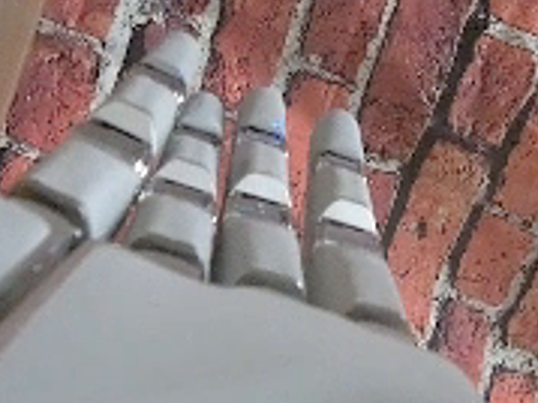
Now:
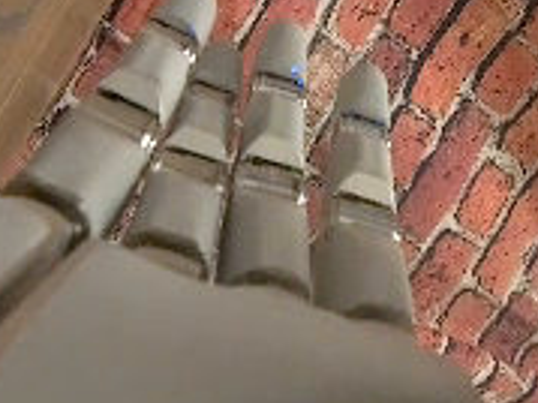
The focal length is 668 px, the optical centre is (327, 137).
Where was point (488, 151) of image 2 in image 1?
[493, 355]
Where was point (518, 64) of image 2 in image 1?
[499, 240]
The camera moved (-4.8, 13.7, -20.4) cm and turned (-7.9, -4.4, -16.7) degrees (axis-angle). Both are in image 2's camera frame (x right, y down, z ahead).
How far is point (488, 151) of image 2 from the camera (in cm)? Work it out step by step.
Match in image 1: (493, 355)
Lens distortion: small, but non-square pixels can throw off triangulation
Depth by eye ≈ 87.4 cm
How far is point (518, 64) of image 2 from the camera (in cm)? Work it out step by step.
Match in image 1: (499, 240)
Lens distortion: small, but non-square pixels can throw off triangulation
Depth by eye ≈ 82.1 cm
